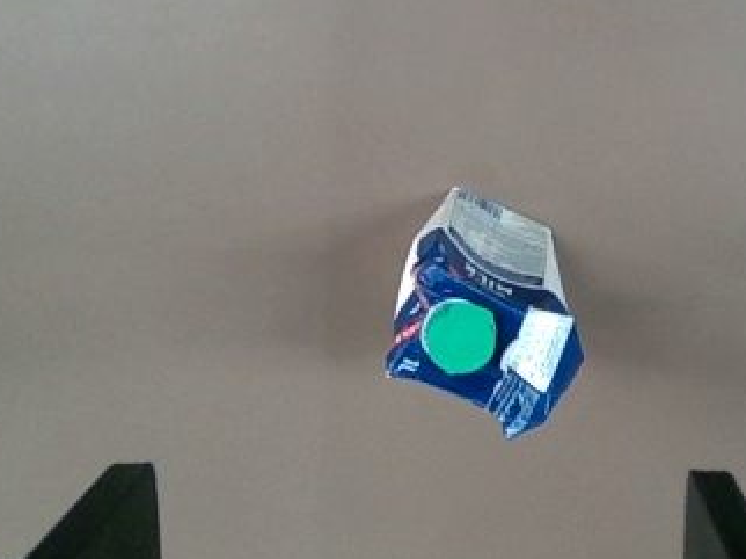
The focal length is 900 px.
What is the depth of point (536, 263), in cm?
49.2
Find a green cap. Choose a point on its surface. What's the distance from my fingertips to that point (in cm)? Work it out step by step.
Where the fingertips would meet: at (430, 492), depth ≈ 16.4 cm
Green cap: at (462, 325), depth ≈ 40.2 cm
Forward = object depth − fingertip depth = 40.2 − 16.4 = 23.8 cm
Right of the fingertips ≈ -0.2 cm
Down from the fingertips ≈ 1.2 cm
Straight-line distance = √(forward² + right² + down²) = √(23.8² + (-0.2)² + 1.2²) = 23.8 cm
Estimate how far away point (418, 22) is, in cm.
57.1
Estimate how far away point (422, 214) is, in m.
0.586
